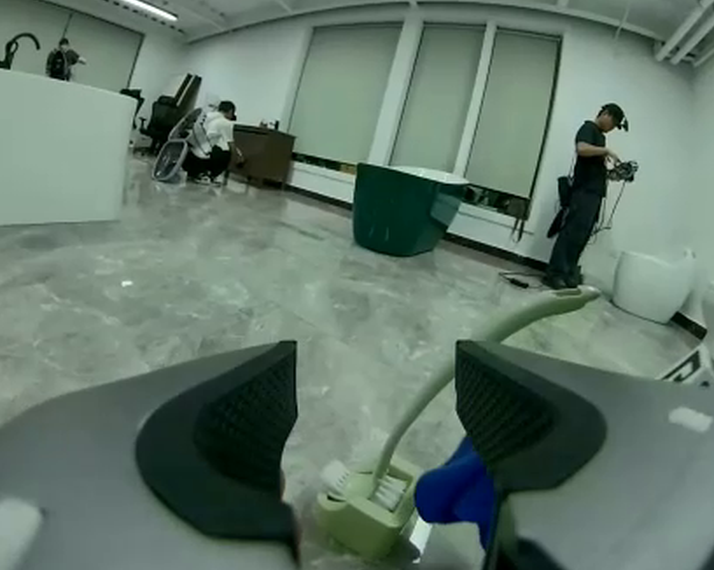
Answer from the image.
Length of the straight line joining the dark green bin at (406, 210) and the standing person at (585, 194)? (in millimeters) 1391 millimeters
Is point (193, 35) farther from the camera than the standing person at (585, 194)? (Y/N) Y
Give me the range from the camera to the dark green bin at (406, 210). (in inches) 59.0 inches
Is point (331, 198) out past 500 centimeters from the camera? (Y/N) N
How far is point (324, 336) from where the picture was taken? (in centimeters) 73.2 centimeters
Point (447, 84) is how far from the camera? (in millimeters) 2400 millimeters
